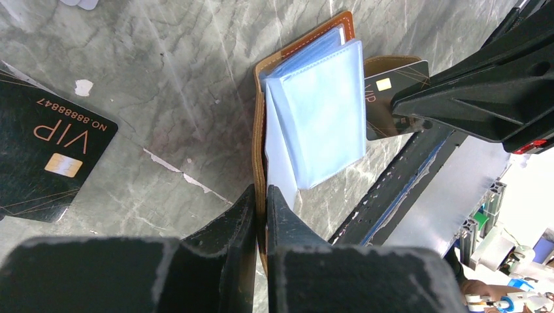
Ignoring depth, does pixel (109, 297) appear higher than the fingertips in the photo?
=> no
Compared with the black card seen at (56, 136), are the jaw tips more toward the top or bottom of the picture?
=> bottom
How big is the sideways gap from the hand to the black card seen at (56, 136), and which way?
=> left by 0.083 metres
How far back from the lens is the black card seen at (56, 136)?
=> 0.113 metres
